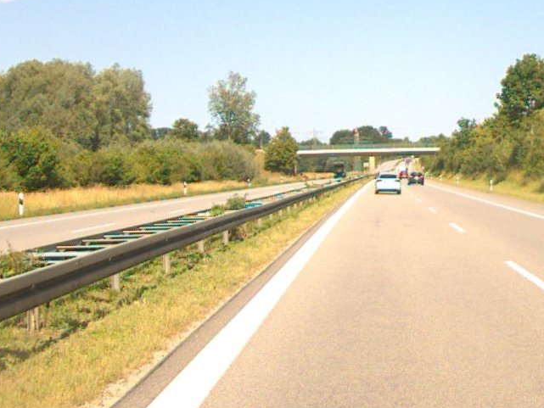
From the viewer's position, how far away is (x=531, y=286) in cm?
1822

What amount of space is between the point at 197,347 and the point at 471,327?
299 cm

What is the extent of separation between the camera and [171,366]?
10.8 meters

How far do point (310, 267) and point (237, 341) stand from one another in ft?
30.9

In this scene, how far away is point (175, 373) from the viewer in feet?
34.0

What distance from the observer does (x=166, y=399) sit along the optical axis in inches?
362

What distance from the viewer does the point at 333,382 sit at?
9939 millimetres

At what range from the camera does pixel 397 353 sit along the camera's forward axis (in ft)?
38.0

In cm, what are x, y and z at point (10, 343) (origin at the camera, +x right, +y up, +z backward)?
(-214, -110, -1160)

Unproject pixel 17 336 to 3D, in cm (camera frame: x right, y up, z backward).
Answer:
(-217, -108, -1210)

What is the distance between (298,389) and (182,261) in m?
11.5

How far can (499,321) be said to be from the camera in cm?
1384

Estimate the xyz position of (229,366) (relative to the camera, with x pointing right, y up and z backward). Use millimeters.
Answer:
(-321, -1201, -10778)

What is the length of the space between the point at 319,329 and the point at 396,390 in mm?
3608

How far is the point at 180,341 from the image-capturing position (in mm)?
12388

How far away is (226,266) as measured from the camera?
2093cm
